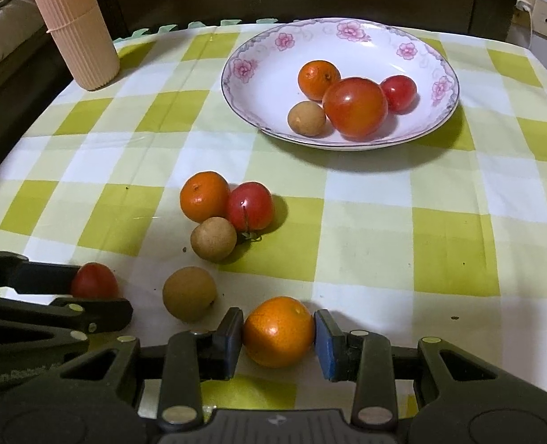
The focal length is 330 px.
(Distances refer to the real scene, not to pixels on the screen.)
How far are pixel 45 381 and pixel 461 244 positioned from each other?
20.5 cm

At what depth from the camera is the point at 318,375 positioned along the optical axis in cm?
15.0

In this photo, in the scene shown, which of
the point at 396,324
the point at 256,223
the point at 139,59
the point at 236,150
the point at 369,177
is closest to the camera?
the point at 396,324

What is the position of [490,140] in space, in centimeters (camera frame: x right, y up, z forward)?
(16.9, 6.6, 21.4)

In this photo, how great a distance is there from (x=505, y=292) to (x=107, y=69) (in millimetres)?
405

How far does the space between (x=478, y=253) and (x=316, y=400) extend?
0.411 ft

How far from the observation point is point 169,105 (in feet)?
0.91

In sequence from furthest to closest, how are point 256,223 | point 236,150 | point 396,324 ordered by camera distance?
1. point 236,150
2. point 256,223
3. point 396,324

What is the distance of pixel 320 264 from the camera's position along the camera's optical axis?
0.18 meters

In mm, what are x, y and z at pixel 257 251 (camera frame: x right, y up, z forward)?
(-9, -17, 191)

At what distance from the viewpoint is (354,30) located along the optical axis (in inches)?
10.64

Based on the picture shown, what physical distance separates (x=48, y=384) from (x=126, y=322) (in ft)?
0.36

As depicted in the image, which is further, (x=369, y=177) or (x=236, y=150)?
(x=236, y=150)

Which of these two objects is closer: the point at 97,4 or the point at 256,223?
the point at 256,223

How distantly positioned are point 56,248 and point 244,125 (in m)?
0.17

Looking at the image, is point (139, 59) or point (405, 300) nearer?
point (405, 300)

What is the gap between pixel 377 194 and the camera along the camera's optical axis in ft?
0.66

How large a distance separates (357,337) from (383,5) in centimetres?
35.2

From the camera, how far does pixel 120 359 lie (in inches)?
2.89

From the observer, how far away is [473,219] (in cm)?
18.3

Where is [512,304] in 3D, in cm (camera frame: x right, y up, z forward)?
(13.8, -4.5, 15.1)

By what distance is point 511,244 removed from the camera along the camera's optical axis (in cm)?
17.0

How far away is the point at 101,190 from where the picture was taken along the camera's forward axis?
9.11 inches
